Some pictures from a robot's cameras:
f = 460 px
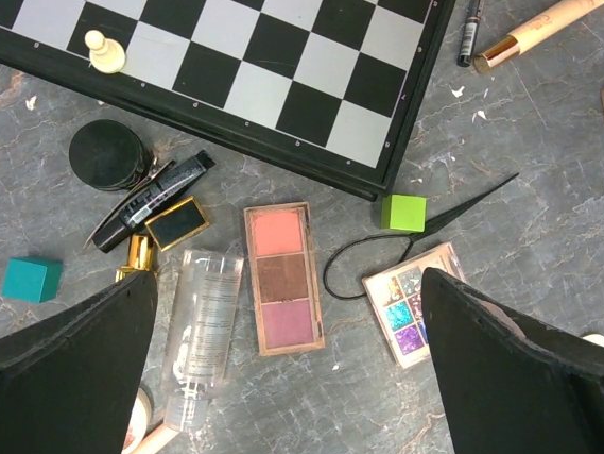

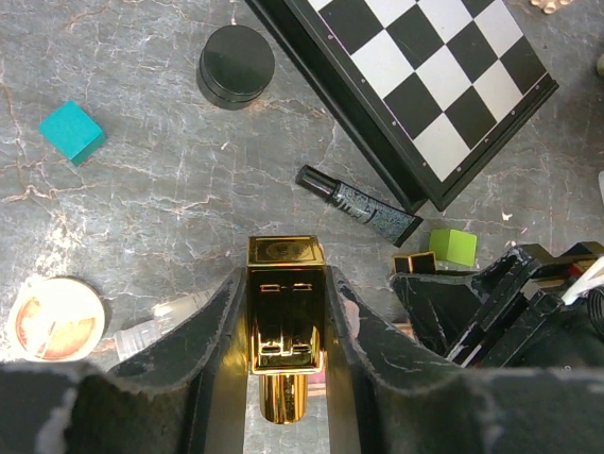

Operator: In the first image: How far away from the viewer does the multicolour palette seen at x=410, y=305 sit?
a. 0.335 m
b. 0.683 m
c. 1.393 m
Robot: a.
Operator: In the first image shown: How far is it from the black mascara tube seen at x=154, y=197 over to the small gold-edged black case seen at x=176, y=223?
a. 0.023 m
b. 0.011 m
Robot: a.
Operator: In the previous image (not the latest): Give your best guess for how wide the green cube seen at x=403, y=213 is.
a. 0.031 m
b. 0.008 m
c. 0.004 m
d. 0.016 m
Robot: a.
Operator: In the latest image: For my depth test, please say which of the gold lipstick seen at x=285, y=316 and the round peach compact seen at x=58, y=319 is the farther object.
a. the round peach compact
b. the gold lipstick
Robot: a.
